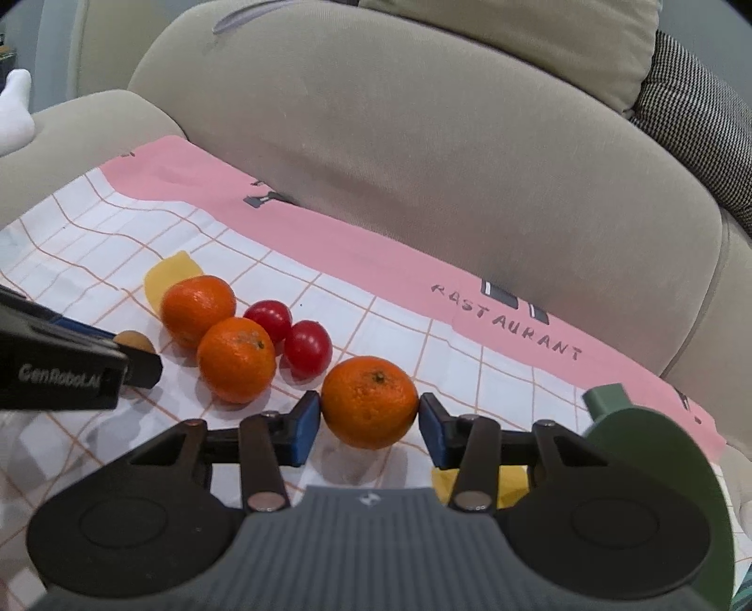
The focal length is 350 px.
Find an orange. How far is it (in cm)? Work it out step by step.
Position in the image: (369, 399)
Edge pixels: (321, 398), (417, 406)
Span in pixels = √((417 - 321)² + (406 - 398)²) = 96 px
Actual span ≈ 3.8 cm
Distance from the camera = focal length · actual span / span in pixels = 350 · 3.8 / 96 = 13.9 cm
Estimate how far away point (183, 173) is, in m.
0.355
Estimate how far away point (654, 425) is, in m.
0.143
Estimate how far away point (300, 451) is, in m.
0.101
